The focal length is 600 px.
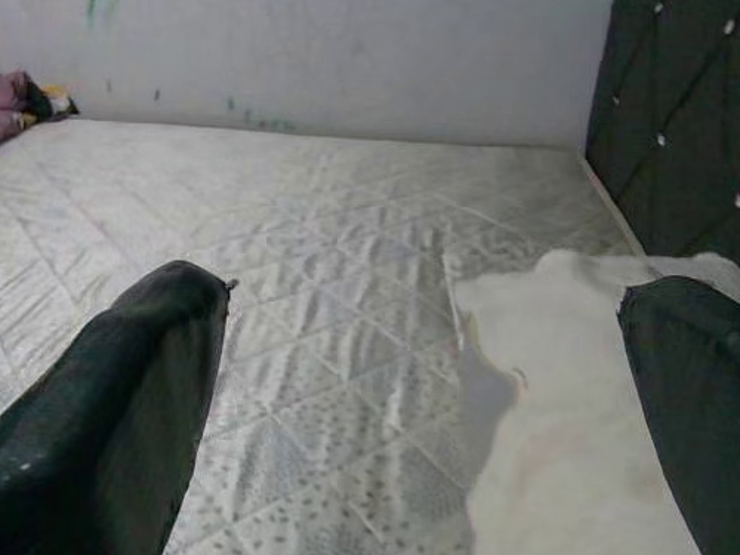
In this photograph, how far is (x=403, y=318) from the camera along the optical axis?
791 millimetres

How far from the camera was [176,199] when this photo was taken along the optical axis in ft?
3.576

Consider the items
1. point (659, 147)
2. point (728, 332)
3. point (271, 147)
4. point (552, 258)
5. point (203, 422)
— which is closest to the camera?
point (728, 332)

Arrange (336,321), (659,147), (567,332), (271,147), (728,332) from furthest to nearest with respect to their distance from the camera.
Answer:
(271,147), (659,147), (336,321), (567,332), (728,332)

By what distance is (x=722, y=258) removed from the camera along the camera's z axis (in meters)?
0.713

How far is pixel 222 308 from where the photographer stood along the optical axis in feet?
0.325

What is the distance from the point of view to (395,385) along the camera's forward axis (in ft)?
2.231

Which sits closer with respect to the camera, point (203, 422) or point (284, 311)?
point (203, 422)

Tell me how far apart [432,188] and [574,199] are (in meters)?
0.269

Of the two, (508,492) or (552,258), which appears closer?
(508,492)

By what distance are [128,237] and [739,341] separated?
3.231 feet

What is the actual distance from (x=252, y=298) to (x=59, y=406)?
0.768 metres

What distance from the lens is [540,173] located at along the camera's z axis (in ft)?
4.040

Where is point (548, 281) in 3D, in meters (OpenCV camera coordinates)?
(0.188, 0.005, 0.623)

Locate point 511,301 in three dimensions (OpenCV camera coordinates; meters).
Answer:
(0.147, 0.024, 0.616)

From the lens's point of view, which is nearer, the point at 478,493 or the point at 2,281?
the point at 478,493

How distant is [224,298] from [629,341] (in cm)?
6.9

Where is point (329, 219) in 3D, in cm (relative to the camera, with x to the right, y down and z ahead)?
(-6.8, -9.9, 103.1)

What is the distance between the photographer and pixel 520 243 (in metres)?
0.972

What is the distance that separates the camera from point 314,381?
2.235ft

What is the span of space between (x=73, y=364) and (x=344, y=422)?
581 mm

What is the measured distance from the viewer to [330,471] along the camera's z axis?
0.575 meters

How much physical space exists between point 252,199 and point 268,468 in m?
0.624
